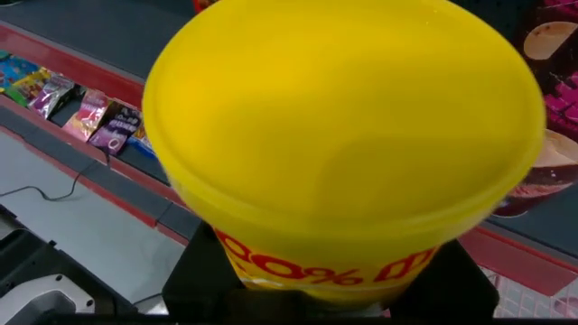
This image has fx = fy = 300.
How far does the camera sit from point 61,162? 1.29 metres
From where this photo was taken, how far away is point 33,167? 1.39 metres
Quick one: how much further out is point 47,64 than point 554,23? 0.20 metres
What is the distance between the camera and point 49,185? 1.34 metres
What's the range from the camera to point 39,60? 0.45 metres
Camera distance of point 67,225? 1.24 metres
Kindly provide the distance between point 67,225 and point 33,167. 0.39 metres
